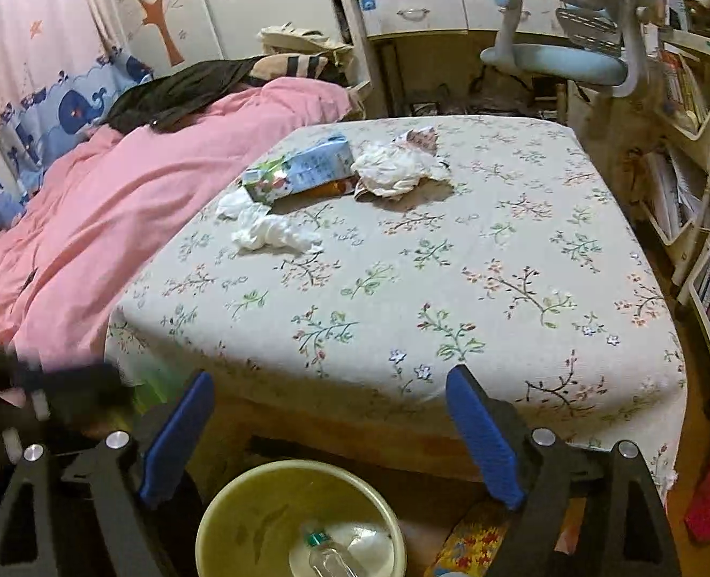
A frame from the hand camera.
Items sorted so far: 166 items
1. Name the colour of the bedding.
Pink
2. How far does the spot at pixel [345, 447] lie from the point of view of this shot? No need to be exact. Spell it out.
fourteen inches
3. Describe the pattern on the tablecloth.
It has small sprigs of leaves and flowers on a pale background.
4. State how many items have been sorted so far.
So far, 166 items have been sorted.
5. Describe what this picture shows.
A bedroom with a cloth-covered table holding crumpled tissues and a packet, beside a bed, a desk chair and shelves, with a bin holding a bottle in front and dark gripper jaws at the lower edge.
